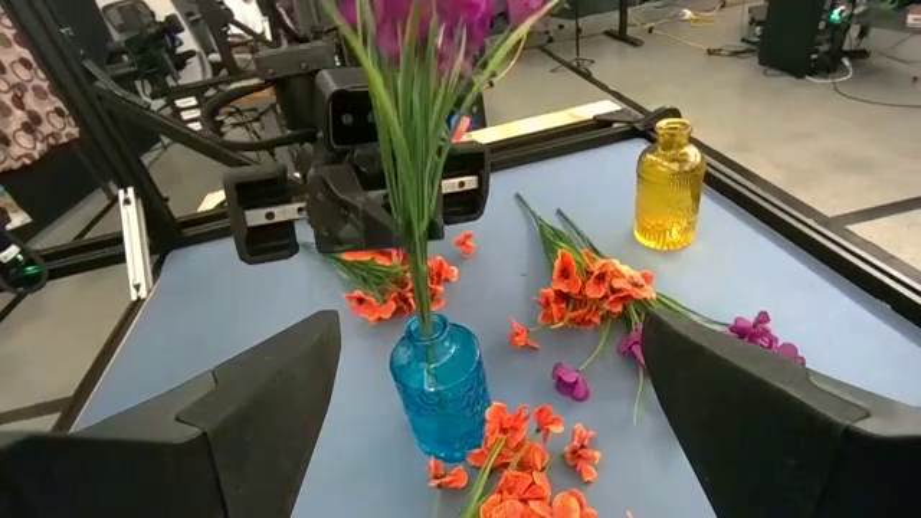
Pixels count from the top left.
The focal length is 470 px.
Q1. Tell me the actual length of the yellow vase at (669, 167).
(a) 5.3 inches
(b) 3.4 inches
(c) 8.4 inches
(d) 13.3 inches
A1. (a) 5.3 inches

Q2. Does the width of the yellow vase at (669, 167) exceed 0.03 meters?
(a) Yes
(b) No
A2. (a) Yes

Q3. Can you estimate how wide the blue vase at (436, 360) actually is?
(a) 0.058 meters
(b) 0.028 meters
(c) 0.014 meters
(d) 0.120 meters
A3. (a) 0.058 meters

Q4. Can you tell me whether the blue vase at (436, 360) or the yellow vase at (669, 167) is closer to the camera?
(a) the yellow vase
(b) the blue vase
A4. (b) the blue vase

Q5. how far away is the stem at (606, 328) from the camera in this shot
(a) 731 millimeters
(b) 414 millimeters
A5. (b) 414 millimeters

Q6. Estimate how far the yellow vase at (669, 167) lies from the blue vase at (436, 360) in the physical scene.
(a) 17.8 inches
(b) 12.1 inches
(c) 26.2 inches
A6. (b) 12.1 inches

